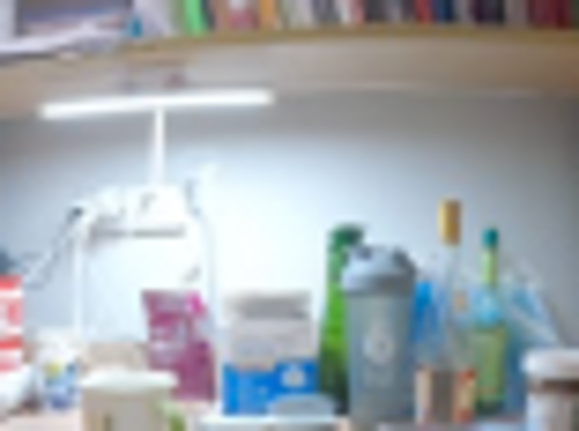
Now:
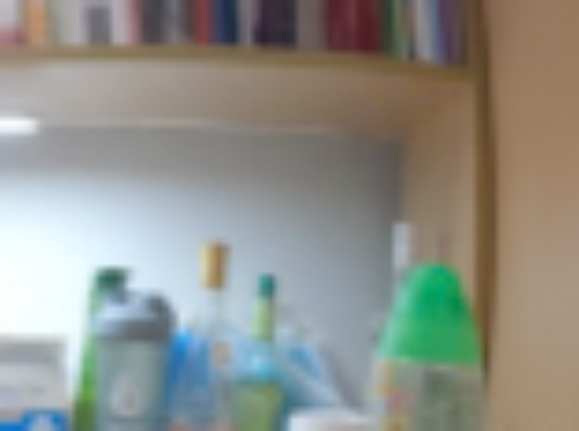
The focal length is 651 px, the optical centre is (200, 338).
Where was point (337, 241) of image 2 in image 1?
[535, 190]
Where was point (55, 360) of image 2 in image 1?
[302, 313]
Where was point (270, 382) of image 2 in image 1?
[498, 325]
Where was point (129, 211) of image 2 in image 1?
[344, 169]
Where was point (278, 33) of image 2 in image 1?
[491, 11]
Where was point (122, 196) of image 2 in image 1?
[335, 155]
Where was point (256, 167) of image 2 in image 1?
[456, 122]
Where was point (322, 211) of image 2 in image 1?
[520, 162]
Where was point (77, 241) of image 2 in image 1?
[297, 199]
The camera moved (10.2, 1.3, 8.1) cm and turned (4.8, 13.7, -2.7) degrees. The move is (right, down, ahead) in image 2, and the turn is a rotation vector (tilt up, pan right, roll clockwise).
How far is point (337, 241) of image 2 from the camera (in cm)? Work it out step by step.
Match in image 1: (535, 190)
Lens distortion: too large to triangulate
Estimated depth ≈ 97.3 cm
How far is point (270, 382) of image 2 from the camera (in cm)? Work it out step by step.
Match in image 1: (498, 325)
Lens distortion: too large to triangulate
Estimated depth ≈ 73.7 cm
